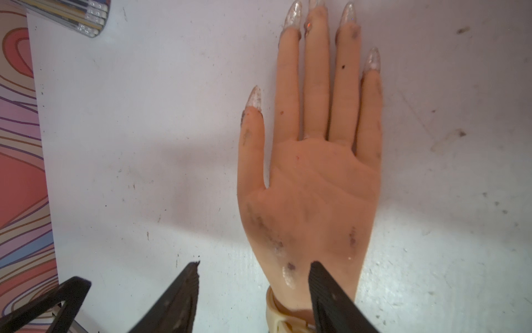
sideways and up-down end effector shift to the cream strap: 0.015 meters to the right, then 0.048 meters down.
